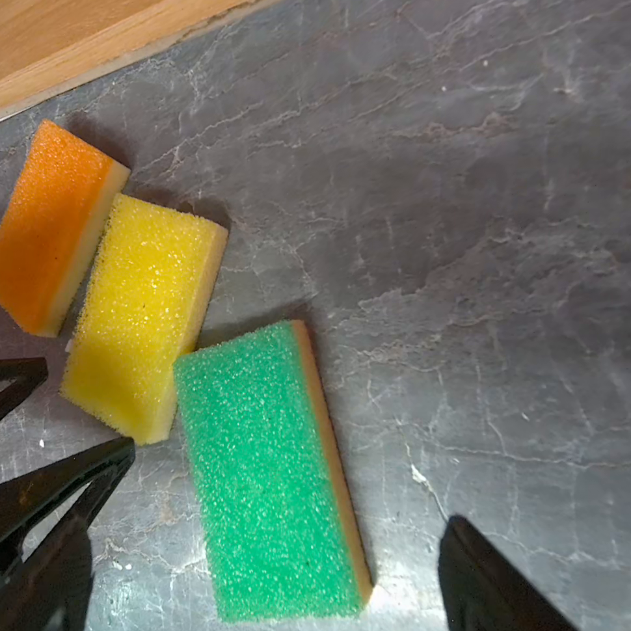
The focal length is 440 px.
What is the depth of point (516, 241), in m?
0.179
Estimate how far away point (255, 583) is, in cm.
19.3
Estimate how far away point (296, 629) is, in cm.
20.4
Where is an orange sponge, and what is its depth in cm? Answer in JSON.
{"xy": [39, 257], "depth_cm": 27.7}
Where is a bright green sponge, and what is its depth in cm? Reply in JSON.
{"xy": [286, 559], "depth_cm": 18.8}
